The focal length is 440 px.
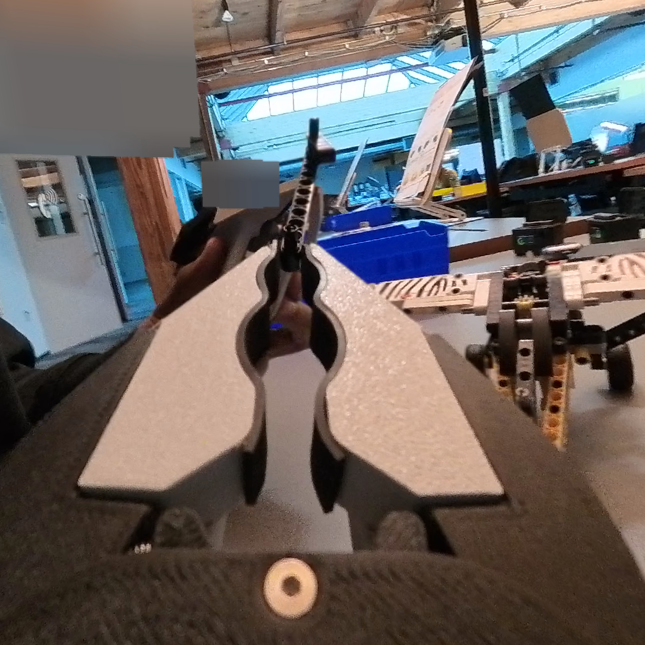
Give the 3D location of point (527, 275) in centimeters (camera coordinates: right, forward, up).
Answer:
(14.0, 31.0, 3.5)

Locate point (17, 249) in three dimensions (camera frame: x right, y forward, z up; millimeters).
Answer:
(-2984, 4014, 738)

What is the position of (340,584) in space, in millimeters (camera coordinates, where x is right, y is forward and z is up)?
(2, 53, -29)

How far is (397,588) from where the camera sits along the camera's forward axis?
0.054 meters

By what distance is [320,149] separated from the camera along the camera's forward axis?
0.529 ft

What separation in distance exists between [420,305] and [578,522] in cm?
23.7

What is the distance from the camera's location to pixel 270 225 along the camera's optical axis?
0.233m

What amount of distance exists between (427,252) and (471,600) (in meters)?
0.575

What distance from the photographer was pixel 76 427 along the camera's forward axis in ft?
0.237

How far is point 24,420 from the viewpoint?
27.4cm

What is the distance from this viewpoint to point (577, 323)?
27.1cm

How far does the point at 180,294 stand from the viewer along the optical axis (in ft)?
0.892

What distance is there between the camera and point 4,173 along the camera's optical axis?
12.895 ft

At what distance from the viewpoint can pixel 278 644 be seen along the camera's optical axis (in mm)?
49
